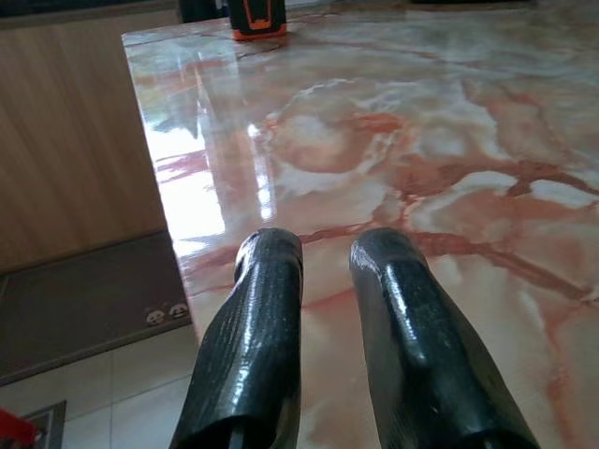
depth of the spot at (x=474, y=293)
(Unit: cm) approximately 14.7 centimetres
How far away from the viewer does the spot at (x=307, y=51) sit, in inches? approximately 18.5 inches
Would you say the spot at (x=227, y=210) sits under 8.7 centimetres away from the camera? no
